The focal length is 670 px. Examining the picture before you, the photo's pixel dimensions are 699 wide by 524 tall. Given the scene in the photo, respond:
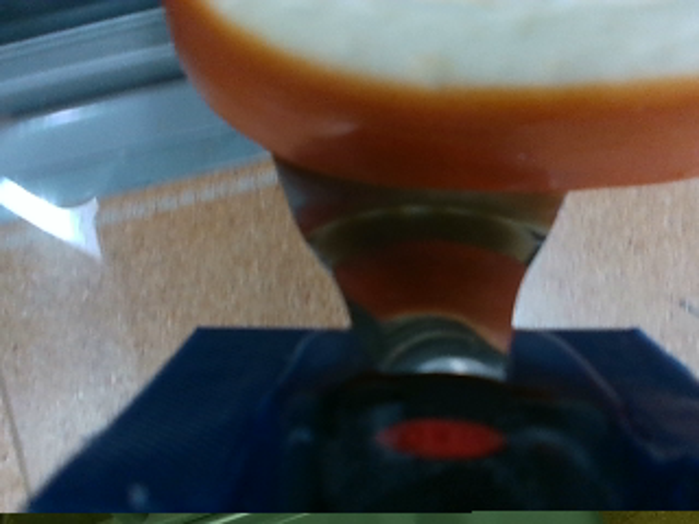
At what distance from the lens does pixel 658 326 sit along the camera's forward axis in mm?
246

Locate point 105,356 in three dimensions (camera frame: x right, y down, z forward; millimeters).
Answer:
(-89, 34, 235)

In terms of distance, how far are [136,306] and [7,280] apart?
4.6 centimetres

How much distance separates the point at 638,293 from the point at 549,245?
37mm

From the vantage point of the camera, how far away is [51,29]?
158 millimetres

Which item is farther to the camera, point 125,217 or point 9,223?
point 125,217

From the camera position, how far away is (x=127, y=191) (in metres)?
0.178

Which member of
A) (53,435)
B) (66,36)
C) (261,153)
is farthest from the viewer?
(53,435)

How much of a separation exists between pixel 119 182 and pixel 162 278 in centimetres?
6.8

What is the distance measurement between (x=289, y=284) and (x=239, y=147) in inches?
2.90

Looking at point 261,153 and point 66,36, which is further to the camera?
point 261,153

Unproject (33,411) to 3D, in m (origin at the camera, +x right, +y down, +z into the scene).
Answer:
(-0.113, 0.052, 0.232)

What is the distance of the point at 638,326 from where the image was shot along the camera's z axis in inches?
9.62

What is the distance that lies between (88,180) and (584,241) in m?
0.171

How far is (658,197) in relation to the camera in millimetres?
251

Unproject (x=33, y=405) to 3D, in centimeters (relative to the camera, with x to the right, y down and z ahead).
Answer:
(-11.3, 5.0, 23.2)

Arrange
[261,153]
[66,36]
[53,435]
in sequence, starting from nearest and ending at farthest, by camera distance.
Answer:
[66,36] → [261,153] → [53,435]

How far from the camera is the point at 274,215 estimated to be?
24.3 centimetres

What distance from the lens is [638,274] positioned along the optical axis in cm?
24.8

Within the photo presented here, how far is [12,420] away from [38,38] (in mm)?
138

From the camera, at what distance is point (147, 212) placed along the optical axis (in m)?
0.241

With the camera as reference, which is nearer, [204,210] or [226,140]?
[226,140]

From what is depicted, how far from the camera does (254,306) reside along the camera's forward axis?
0.239m
